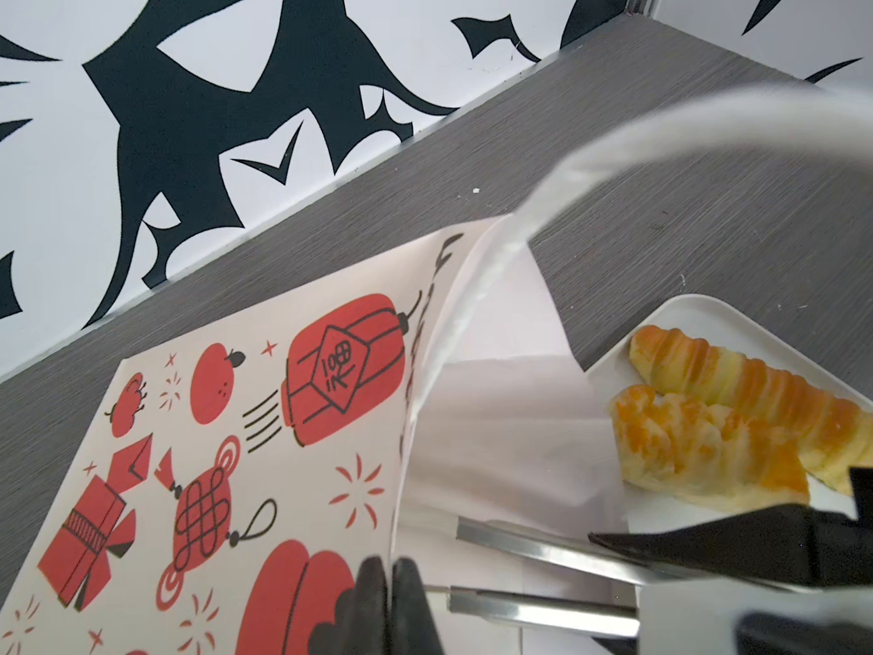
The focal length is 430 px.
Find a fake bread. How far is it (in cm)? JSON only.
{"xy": [698, 452], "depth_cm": 26.4}
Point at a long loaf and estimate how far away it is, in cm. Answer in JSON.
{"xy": [842, 434], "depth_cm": 27.3}
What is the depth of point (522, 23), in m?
0.542
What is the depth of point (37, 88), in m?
0.315
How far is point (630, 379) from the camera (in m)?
0.336
